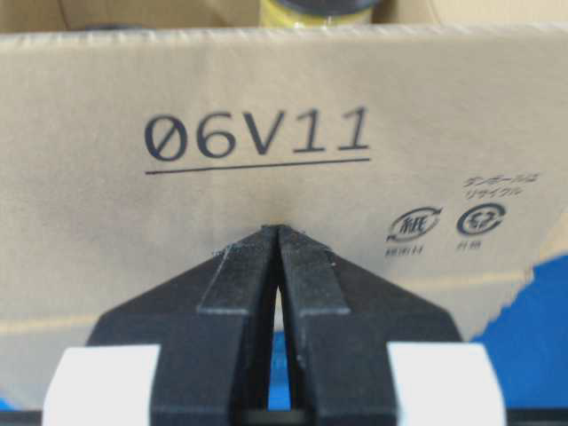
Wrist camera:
Q: Say which is nearer to the lens: the surface at (78, 358) or the surface at (344, 177).
A: The surface at (78, 358)
Q: From where the camera is, is the surface at (134, 237) the more distant one compared to the surface at (23, 90)?
A: Yes
Q: How far is the surface at (344, 177) located from the surface at (23, 90)? (Unit: millimetres) No need to be exact.
A: Approx. 77 millimetres
Q: How far off is the surface at (379, 226) from whoever took this picture? (Unit: millimetres) No need to be exact.
A: Approx. 160 millimetres
